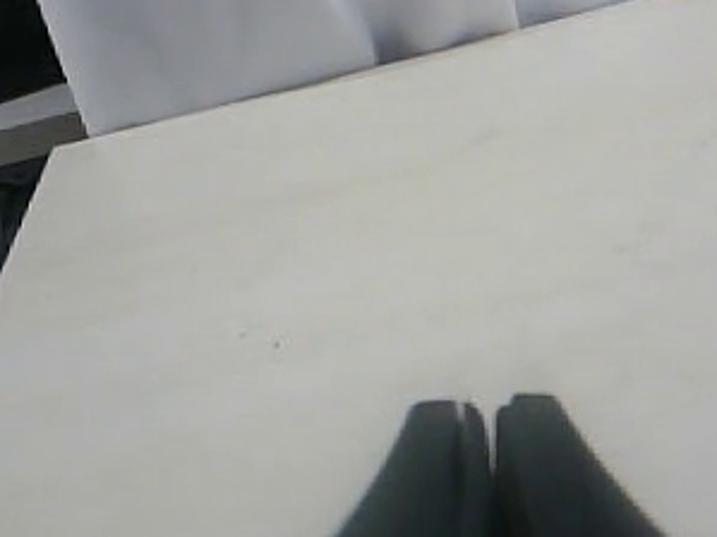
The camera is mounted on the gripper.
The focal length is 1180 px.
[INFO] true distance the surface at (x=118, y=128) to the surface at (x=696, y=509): 45.5 cm
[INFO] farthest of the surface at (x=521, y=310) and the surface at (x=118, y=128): The surface at (x=118, y=128)
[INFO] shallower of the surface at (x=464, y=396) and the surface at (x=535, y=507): The surface at (x=535, y=507)
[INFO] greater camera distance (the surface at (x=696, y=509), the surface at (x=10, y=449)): The surface at (x=10, y=449)
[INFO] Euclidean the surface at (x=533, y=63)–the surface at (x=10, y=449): 33.0 cm
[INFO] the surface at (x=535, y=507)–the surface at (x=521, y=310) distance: 36.8 cm
